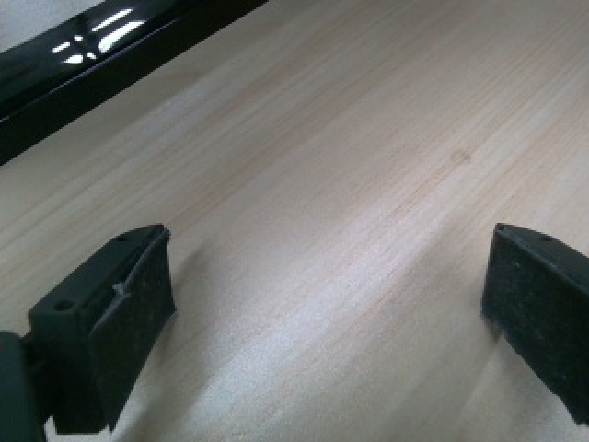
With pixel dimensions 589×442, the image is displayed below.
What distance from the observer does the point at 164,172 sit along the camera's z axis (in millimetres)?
121

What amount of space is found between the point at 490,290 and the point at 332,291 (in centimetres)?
3.8

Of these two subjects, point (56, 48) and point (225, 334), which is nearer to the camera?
point (225, 334)

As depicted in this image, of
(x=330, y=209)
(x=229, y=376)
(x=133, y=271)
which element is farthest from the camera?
(x=330, y=209)

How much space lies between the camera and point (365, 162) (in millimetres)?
124

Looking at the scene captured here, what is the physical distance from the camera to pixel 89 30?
0.431 ft

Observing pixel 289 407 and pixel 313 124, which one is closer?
pixel 289 407

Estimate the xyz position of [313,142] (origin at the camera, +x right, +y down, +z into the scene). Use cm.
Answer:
(0.6, -2.5, 12.7)

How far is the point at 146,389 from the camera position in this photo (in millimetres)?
92

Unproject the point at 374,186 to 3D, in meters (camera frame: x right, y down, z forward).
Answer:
(0.024, -0.010, 0.120)

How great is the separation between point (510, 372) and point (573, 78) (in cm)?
11.0

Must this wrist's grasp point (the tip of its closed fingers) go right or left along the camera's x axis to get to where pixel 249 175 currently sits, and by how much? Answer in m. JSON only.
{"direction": "left", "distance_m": 0.022}

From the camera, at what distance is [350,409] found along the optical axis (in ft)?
0.298

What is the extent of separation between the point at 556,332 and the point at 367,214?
0.188ft

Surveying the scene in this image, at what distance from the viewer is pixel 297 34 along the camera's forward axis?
152mm

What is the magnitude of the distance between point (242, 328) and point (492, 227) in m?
0.075

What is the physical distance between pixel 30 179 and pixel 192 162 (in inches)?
1.91

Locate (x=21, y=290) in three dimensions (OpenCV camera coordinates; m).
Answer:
(-0.071, 0.018, 0.102)

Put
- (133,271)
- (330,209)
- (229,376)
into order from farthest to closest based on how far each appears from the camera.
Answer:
(330,209), (229,376), (133,271)

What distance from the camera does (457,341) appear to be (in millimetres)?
99

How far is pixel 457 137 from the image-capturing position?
0.129 m

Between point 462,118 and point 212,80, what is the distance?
86 millimetres

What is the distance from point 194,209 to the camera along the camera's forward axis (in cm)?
11.5

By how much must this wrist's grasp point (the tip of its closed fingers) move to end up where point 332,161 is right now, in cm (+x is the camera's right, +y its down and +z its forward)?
(0.3, -2.6, 1.0)

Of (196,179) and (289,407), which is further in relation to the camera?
(196,179)

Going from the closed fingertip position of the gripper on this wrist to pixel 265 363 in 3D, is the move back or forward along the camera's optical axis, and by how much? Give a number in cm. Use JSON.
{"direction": "back", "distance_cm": 1.8}

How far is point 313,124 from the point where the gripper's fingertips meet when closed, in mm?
43
